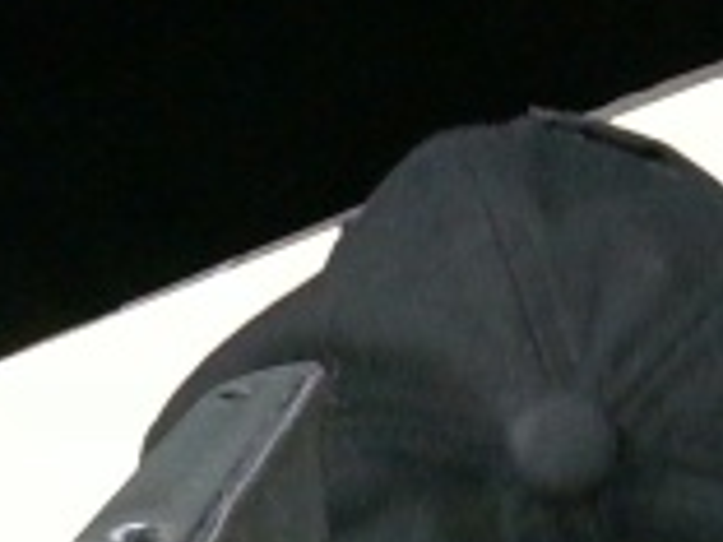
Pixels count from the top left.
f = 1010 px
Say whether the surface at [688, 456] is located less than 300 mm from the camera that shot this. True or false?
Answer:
true
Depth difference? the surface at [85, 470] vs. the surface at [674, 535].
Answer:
about 364 mm
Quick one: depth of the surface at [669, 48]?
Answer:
about 1391 mm
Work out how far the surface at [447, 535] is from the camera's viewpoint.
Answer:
about 162 mm
